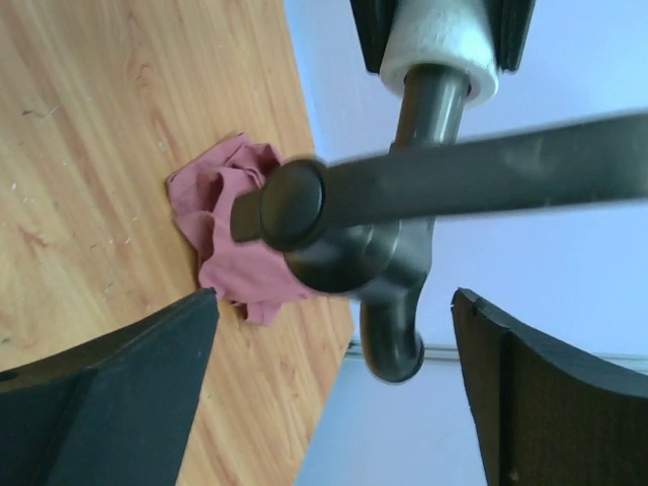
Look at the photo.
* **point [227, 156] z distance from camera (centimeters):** 49
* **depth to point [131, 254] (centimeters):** 38
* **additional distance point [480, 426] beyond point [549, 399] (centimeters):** 4
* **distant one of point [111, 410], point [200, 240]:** point [200, 240]
